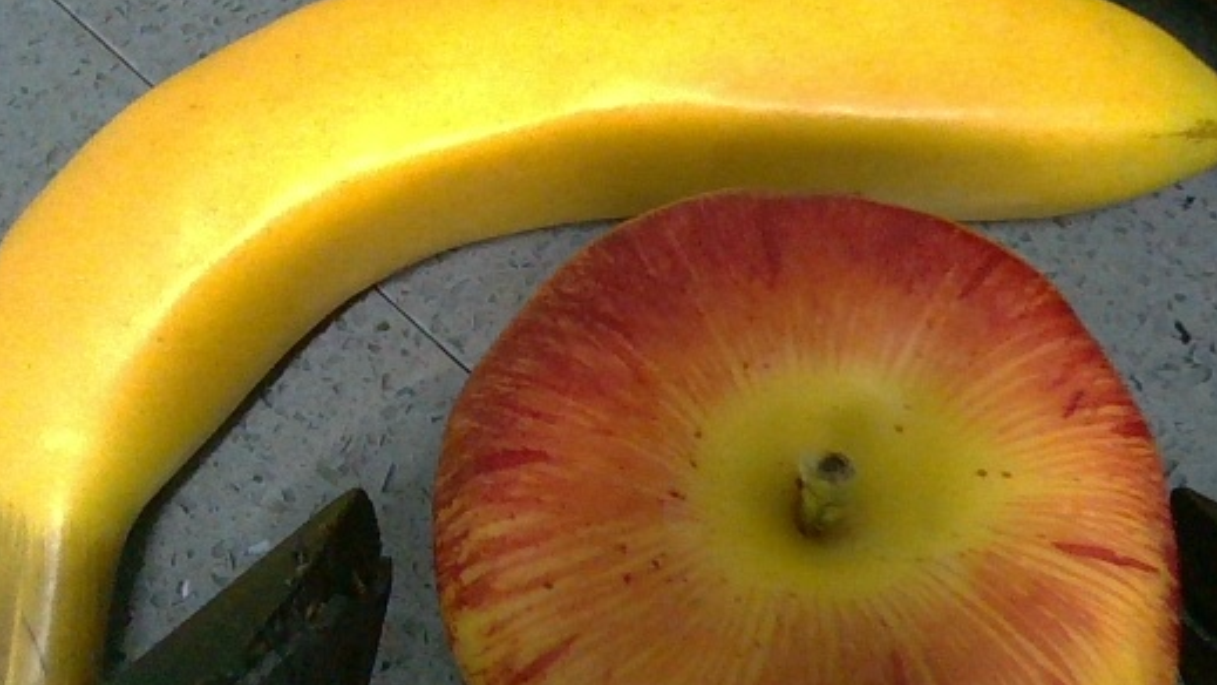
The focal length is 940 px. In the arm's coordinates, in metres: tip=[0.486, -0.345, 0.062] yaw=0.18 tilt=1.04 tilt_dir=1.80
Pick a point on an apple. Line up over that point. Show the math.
Apple: pixel (810, 528)
Where the gripper would land: (750, 505)
Error right in the picture ≈ 0.004 m
Error up in the picture ≈ -0.010 m
Picture right, in the arm's axes = (cos(yaw), sin(yaw)) = (cos(0.18), sin(0.18)) = (0.984, 0.179)
Picture up, in the arm's axes = (-sin(yaw), cos(yaw)) = (-0.179, 0.984)
Move = error right × picture right + error up × picture up = 0.004 × (0.984, 0.179) + (-0.010) × (-0.179, 0.984) = (0.006, -0.009) m
Goal = tip + move = (0.486, -0.345) + (0.006, -0.009) = (0.492, -0.354) m
Length of the move = √(0.006² + (-0.009)²) = 0.011 m
Lined up before the move (within 0.02 m)? 0.011 < 0.02, so yes
